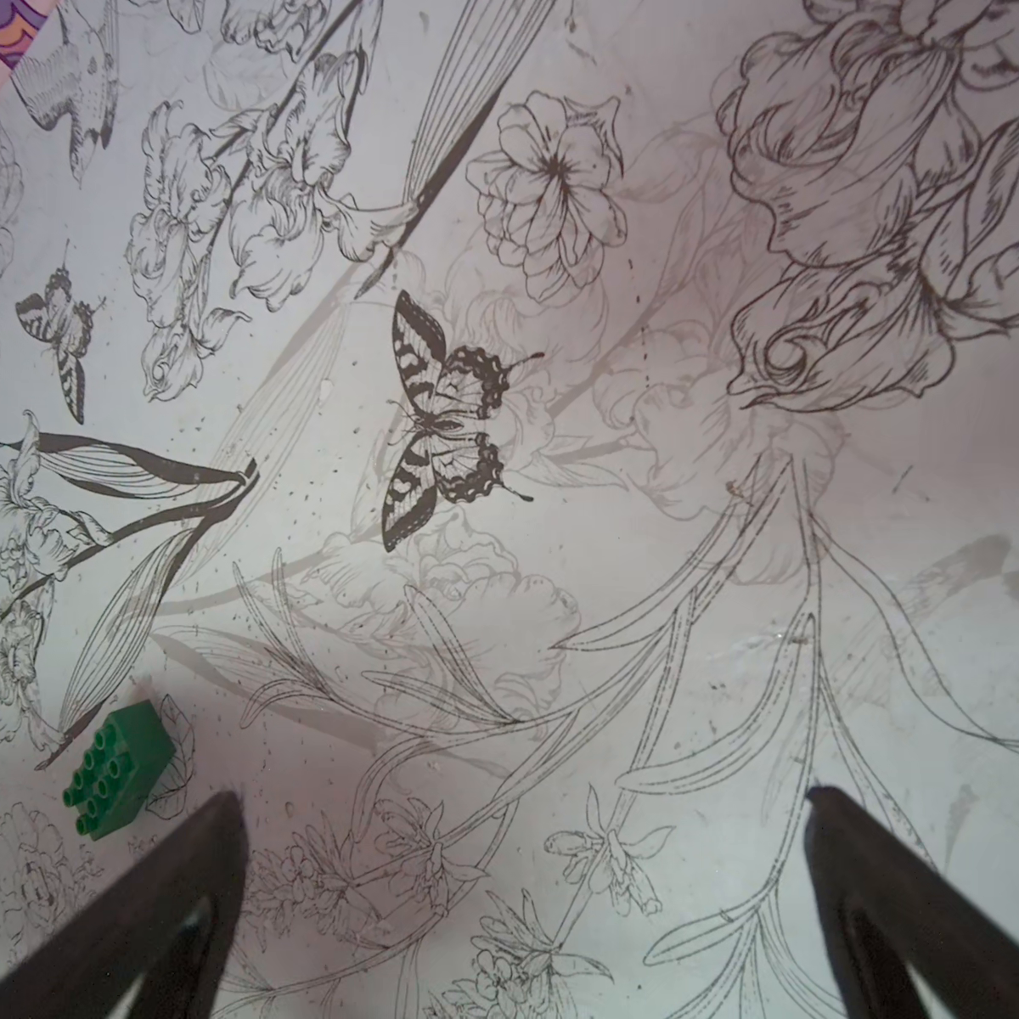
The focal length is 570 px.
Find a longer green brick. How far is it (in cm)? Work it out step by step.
Position in the image: (121, 768)
Edges: (86, 751), (152, 790)
Size in pixels = √((152 − 86)² + (790 − 751)²) = 77 px
Real size ≈ 3.6 cm
Depth = focal length × real size ÷ size in pixels = 570 × 3.6 ÷ 77 = 26.6 cm
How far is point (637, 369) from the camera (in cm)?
17.8
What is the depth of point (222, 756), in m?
0.278
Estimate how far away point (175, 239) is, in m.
0.277
